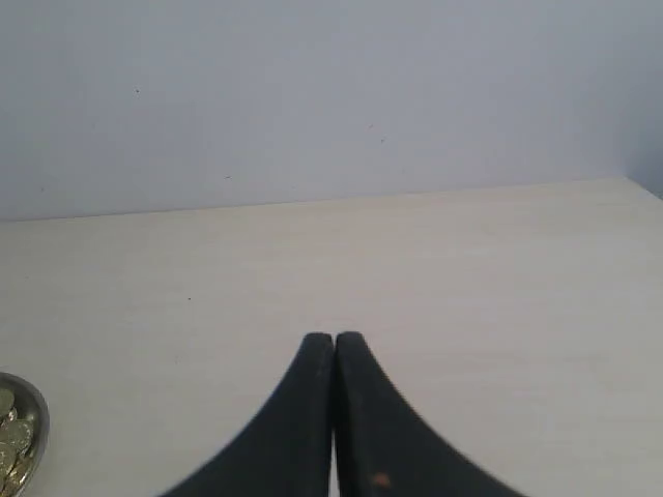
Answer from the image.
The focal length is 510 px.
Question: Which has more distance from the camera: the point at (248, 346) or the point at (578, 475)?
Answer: The point at (248, 346).

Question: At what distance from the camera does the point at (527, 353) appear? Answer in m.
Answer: 0.401 m.

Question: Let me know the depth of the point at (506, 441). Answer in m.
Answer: 0.333 m.

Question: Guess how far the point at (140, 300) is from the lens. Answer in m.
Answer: 0.509 m.

